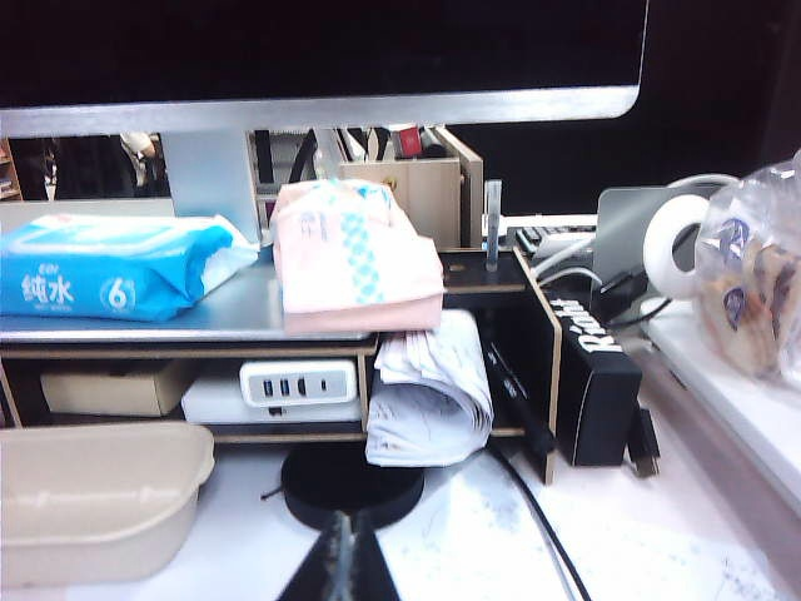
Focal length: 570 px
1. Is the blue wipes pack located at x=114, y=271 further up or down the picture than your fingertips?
up
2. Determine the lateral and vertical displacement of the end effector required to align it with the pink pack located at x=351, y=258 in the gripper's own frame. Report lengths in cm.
3.3cm to the left, then 8.8cm down
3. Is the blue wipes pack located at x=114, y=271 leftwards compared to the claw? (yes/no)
yes
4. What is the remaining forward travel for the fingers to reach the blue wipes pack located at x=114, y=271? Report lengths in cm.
roughly 26.7cm
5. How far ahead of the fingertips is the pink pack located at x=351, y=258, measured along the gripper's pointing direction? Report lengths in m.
roughly 0.264m
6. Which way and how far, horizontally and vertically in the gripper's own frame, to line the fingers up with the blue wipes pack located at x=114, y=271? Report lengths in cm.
19.1cm to the left, then 10.1cm down
